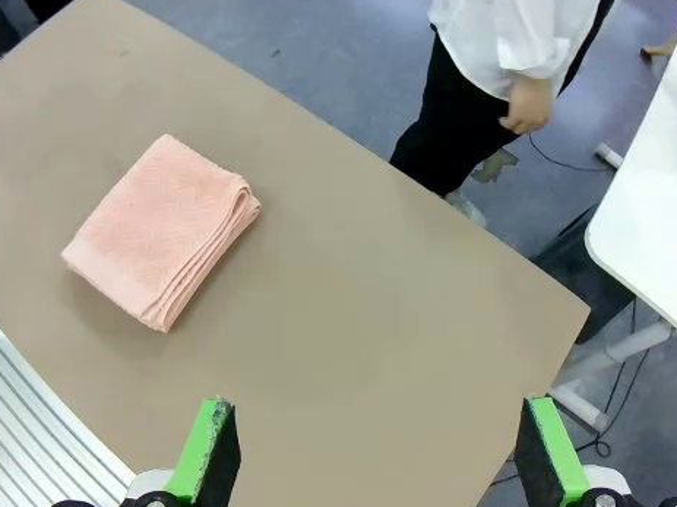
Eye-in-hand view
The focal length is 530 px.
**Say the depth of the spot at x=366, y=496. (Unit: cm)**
64.1cm from the camera.

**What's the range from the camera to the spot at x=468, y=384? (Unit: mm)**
The spot at x=468, y=384 sits about 707mm away.

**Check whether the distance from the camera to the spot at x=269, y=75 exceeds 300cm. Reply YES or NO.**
NO.

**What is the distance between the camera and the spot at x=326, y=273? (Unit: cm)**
Roughly 76.0cm.

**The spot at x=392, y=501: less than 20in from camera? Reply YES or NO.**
NO.

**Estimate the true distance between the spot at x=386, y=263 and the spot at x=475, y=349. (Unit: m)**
approx 0.180m

